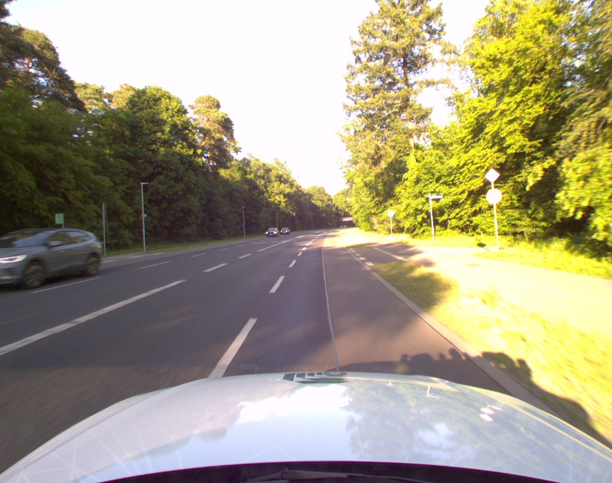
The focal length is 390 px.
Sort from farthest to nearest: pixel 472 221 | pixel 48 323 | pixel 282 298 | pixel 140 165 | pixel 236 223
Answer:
pixel 236 223, pixel 140 165, pixel 472 221, pixel 282 298, pixel 48 323

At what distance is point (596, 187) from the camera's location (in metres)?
11.1

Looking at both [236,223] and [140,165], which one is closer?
[140,165]

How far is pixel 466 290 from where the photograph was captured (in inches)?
339

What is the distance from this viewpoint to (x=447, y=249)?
867 inches

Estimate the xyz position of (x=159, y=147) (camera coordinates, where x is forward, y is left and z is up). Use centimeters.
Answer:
(3633, 1379, 878)

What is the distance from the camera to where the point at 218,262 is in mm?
17669

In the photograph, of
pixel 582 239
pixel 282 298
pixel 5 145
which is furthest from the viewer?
pixel 5 145

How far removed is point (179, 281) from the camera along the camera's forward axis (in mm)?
11429

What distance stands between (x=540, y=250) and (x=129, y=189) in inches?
1293

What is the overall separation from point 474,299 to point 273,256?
13884 mm

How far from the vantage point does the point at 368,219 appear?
216ft

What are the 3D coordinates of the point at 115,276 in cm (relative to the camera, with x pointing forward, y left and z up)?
(1280, 622, -111)

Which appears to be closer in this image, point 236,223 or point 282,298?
point 282,298

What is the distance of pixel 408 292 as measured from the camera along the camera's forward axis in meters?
8.90

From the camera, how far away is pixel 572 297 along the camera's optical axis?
758 centimetres

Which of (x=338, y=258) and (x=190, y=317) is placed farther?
(x=338, y=258)

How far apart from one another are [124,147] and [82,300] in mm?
29541

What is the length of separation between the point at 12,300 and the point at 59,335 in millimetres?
4073

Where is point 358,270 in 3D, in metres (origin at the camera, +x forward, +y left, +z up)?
(13.88, -1.84, -0.99)

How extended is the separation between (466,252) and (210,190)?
38623 mm

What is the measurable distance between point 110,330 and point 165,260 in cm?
1381

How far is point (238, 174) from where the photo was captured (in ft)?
221
